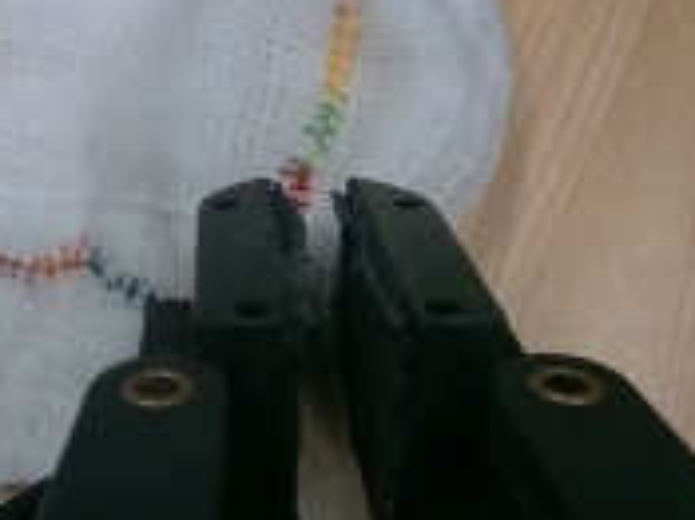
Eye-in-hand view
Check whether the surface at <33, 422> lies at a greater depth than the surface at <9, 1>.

No.

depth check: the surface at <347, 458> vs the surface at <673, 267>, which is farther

The farther one is the surface at <673, 267>.

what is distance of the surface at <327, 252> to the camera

That's 11.1 centimeters.

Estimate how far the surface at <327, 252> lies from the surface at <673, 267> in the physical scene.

I'd say 5.3 centimeters.

